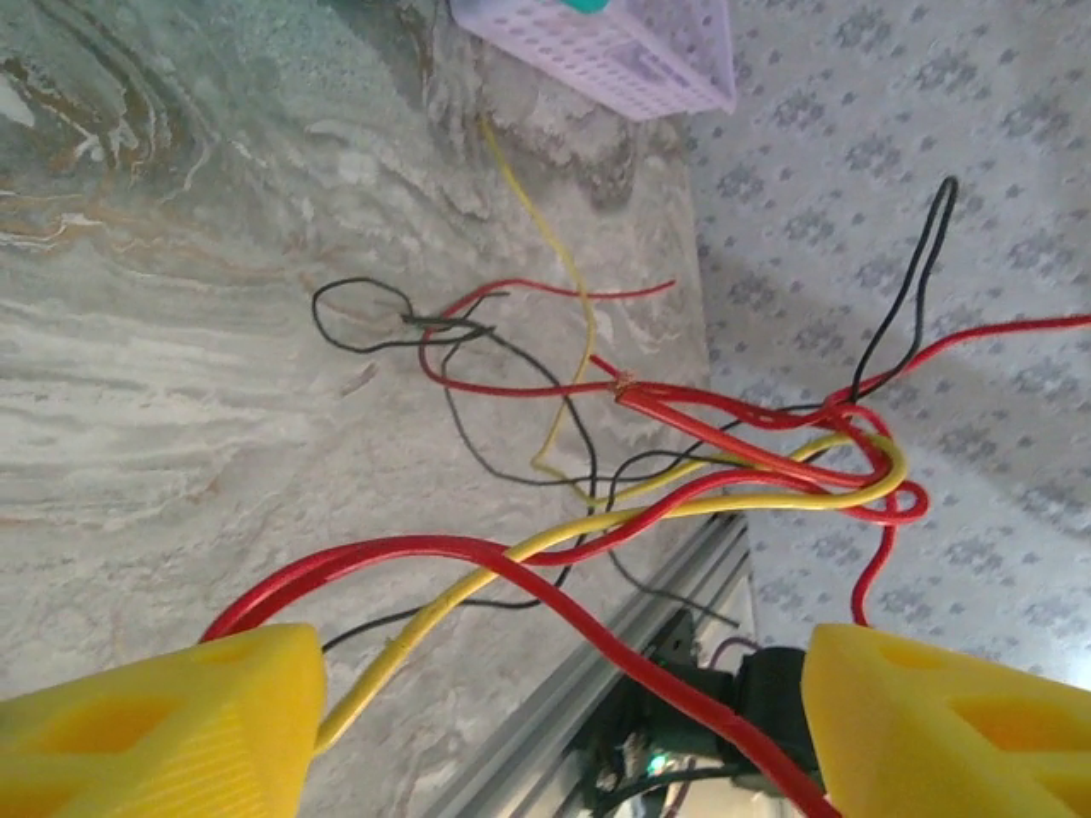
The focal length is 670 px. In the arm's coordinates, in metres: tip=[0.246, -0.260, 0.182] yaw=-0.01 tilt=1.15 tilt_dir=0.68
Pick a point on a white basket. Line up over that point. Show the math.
White basket: at (645, 58)
Going straight down, the gripper lands at: (26, 595)
Gap right in the image ≈ 0.238 m
Gap up in the image ≈ 0.287 m
Image right, in the arm's axes = (cos(yaw), sin(yaw)) = (cos(-0.01), sin(-0.01)) = (1.000, -0.010)
Image up, in the arm's axes = (-sin(yaw), cos(yaw)) = (0.010, 1.000)
Move = gap right * image right + gap up * image up = 0.238 * (1.000, -0.010) + 0.287 * (0.010, 1.000) = (0.241, 0.285) m
Goal = tip + move = (0.246, -0.260) + (0.241, 0.285) = (0.487, 0.025) m
Length of the move = sqrt(0.241^2 + 0.285^2) = 0.373 m
Lined up before the move (within 0.02 m)? 0.373 >= 0.02, so no
